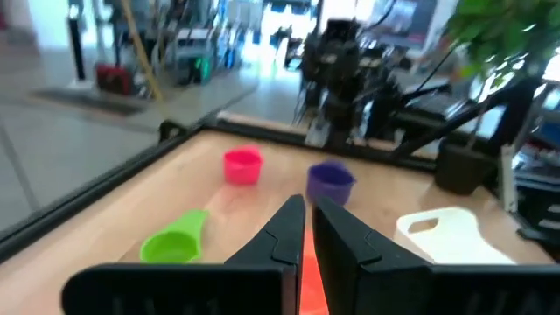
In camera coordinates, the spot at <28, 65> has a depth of 426 cm.
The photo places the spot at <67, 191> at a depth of 177 cm.
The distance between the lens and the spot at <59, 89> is 364 cm.
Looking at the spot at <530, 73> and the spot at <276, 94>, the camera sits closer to the spot at <530, 73>.
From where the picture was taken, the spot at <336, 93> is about 66 cm away.
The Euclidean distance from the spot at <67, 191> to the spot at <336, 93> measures 188 cm.
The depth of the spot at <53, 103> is 317 cm.
